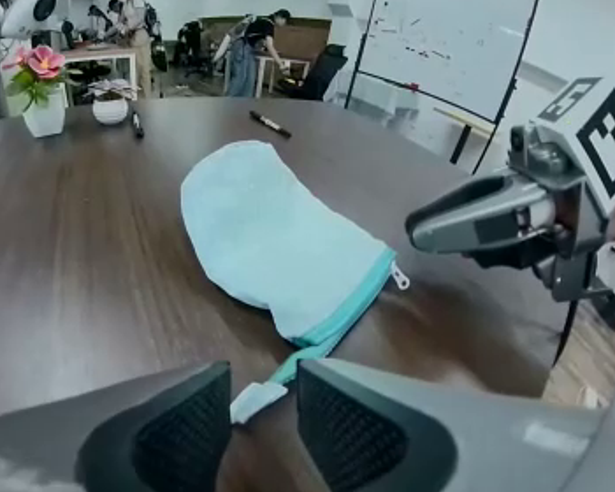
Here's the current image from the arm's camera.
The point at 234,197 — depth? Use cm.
19.7 cm.

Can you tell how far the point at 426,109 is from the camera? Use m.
2.603 m.

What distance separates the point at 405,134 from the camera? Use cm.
287.5 cm.

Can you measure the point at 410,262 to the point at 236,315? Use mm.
179 mm.

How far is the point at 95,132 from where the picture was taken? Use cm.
32.0 cm.

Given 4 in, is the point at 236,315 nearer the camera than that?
Nope.

